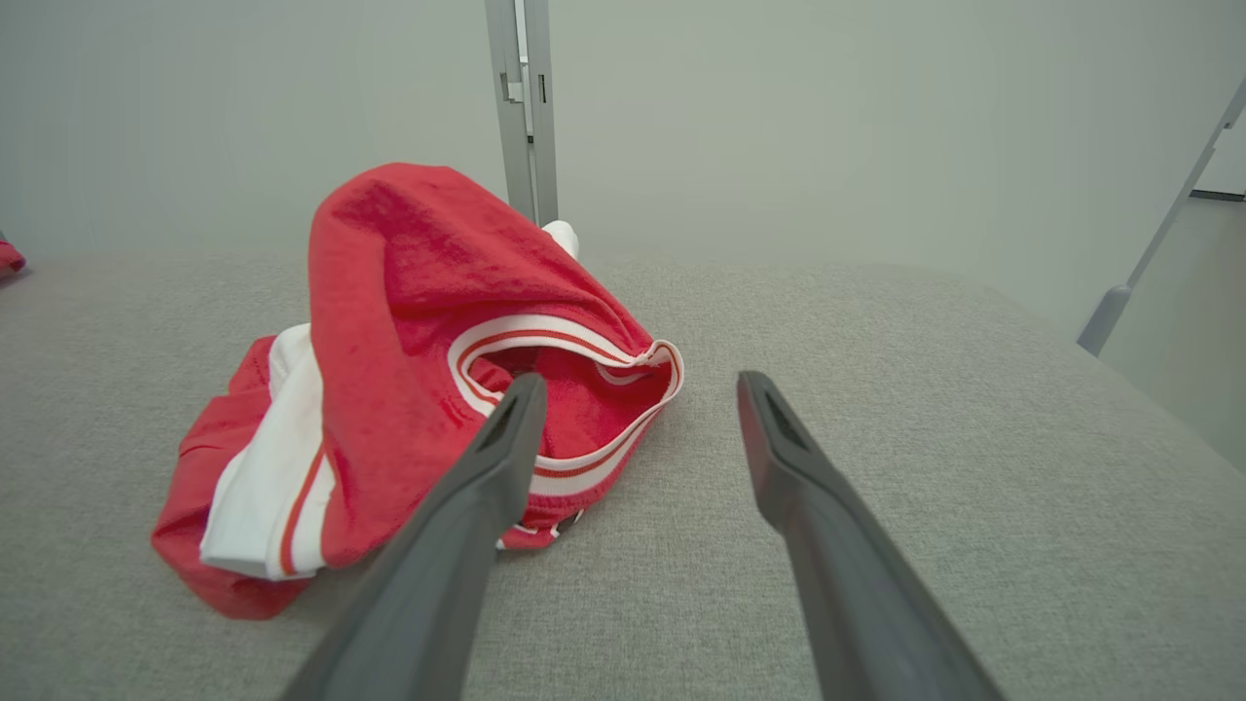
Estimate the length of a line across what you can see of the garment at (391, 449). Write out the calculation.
Physical span ≈ 18.9 cm
Edge pixels: (276, 612), (545, 233)
Apparent span = √((545 - 276)² + (612 - 233)²) = 465 px
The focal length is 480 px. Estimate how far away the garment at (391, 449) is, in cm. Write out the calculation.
Depth = focal length × physical span / apparent span = 480 × 18.9 / 465 = 19.5 cm
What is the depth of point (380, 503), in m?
0.141
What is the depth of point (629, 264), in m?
0.444
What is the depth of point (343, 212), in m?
0.180
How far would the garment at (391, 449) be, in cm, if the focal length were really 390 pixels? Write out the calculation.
Depth = focal length × physical span / apparent span = 390 × 18.9 / 465 = 15.9 cm
